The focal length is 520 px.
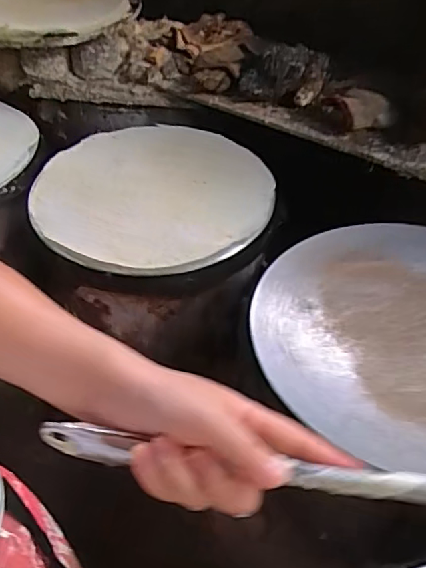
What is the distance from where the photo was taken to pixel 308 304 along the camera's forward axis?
0.64 m

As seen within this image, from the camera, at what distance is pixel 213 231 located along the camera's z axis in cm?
75.4

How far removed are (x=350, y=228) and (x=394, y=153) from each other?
195 millimetres

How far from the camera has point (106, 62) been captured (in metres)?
1.09

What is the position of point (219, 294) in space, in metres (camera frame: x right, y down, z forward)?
(0.005, 0.018, 0.783)

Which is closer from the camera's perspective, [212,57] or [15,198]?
[15,198]

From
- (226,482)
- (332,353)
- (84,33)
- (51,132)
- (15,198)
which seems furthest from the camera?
(51,132)

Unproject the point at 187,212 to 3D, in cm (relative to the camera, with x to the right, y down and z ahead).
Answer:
(-4.2, -10.3, 78.3)

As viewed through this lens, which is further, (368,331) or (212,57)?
(212,57)

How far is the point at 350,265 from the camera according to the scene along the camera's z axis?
696mm

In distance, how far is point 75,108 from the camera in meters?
1.13

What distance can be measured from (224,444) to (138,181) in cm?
61.9

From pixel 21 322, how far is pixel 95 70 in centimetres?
89.2

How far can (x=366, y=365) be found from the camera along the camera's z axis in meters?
0.58

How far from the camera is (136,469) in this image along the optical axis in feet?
0.99

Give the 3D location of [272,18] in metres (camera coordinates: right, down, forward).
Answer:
(0.138, -0.671, 1.428)

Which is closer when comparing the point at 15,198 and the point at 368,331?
the point at 368,331

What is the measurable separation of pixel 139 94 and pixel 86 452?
3.006ft

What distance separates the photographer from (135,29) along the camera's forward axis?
3.986ft

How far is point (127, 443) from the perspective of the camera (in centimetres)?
30.3

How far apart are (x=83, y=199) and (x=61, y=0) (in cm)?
62.6

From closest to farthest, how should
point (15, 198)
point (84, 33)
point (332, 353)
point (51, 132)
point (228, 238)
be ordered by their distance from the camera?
point (332, 353) < point (228, 238) < point (15, 198) < point (84, 33) < point (51, 132)

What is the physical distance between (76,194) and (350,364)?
47.4 cm
